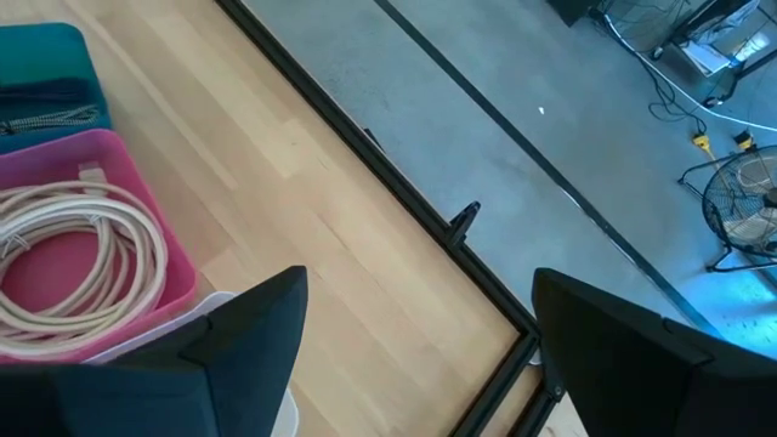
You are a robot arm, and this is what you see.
Report fingertip-to-pink bin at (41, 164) range. 0.416 m
Report fingertip-to-black frame rail range. 0.402 m
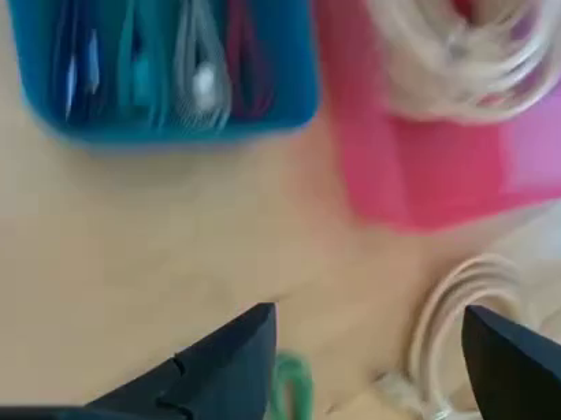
Report fingertip-to-pink tray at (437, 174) range. 0.277 m
Report fingertip-to-teal bin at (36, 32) range. 0.217 m
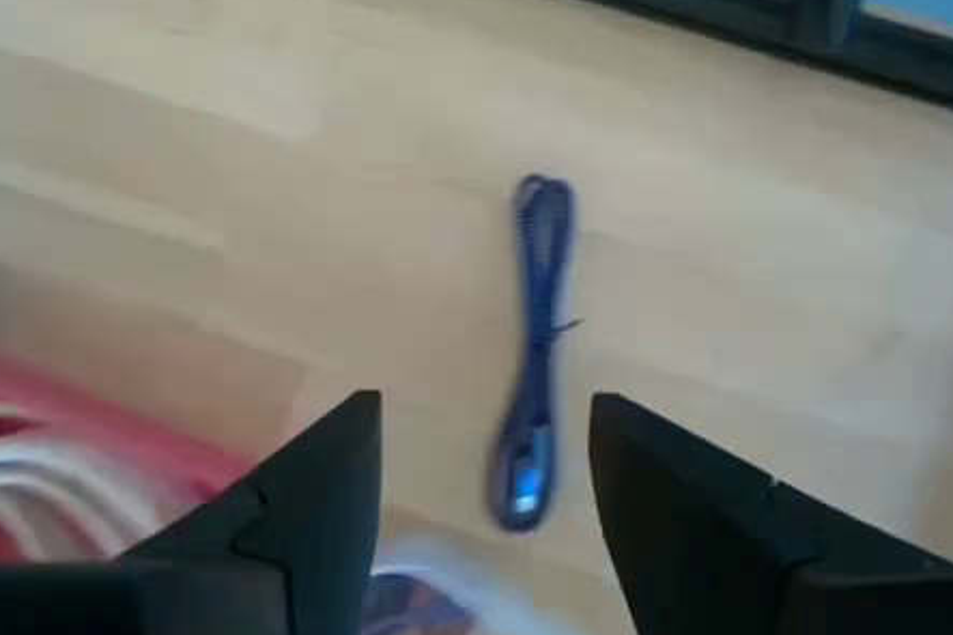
Report fingertip-to-black frame rail range. 0.272 m
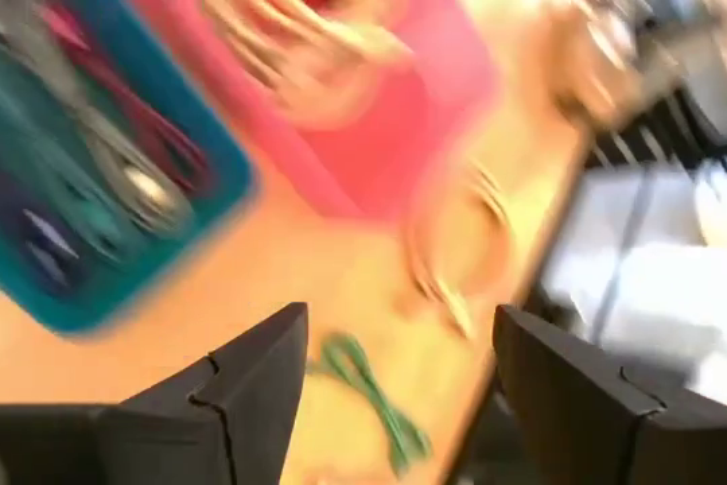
Report fingertip-to-teal bin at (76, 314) range. 0.185 m
